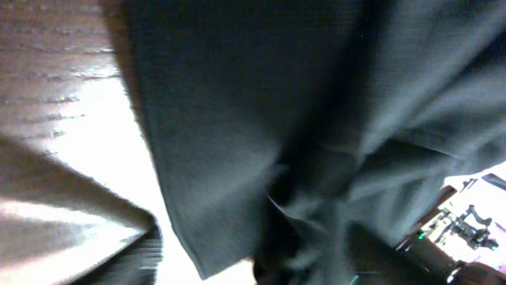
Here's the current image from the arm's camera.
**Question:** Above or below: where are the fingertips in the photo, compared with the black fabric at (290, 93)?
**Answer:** In the photo, the fingertips are below the black fabric at (290, 93).

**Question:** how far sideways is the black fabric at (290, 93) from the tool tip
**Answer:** Laterally, the black fabric at (290, 93) lies away from the gripper tips by 0.5in right.

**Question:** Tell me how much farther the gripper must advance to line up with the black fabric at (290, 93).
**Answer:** Depth-wise, along the approach, the black fabric at (290, 93) lies in front of the fingers by 0.4in.

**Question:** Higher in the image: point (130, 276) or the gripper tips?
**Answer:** The gripper tips are higher in the image.

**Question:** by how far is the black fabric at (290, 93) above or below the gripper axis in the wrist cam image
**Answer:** The gripper's vertical error to the black fabric at (290, 93), expressed in its own frame, is 2.0in up.

